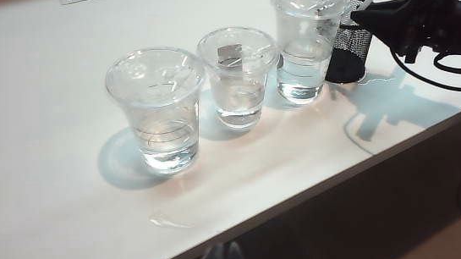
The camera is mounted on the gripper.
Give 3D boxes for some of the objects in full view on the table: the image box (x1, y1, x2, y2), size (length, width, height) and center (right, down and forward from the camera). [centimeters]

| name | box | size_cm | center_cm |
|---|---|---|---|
| clear plastic cup | [106, 47, 204, 175] | [8.8, 7.5, 12.7] | [-7.1, -1.2, 42.7] |

